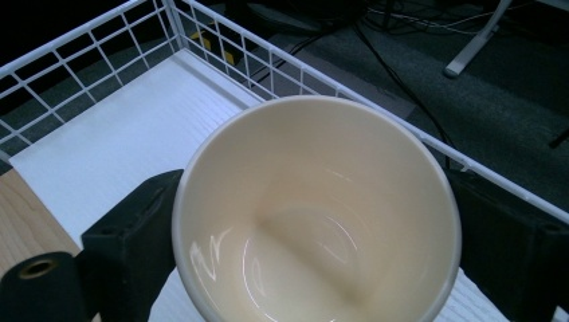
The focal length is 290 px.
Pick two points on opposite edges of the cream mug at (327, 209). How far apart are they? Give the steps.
True size: about 7.6 cm
Endpoints: (175, 209), (456, 209)
Size in the image = 456 - 175 = 281 px
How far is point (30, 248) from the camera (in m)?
0.36
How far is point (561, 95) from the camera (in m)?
1.36
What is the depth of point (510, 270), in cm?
6.5
